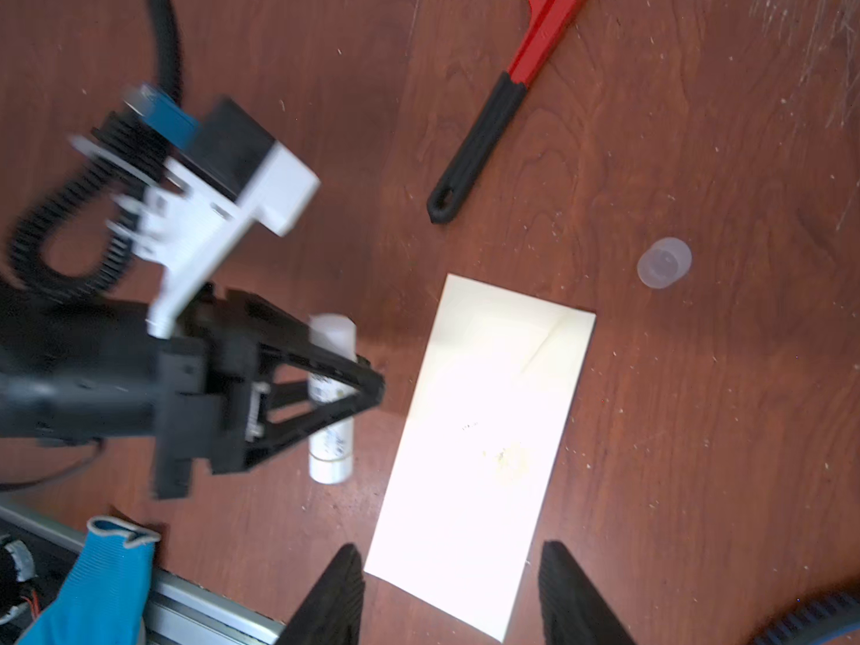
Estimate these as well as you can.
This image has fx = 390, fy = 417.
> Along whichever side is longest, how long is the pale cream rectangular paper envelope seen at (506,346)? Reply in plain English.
Around 22.1 centimetres long.
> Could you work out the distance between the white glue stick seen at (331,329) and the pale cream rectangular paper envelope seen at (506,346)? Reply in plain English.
Around 12.9 centimetres.
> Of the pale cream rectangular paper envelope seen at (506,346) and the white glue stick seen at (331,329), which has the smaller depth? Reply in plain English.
The white glue stick is closer to the camera.
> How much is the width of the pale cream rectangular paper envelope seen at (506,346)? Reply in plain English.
Maybe 11.0 centimetres.
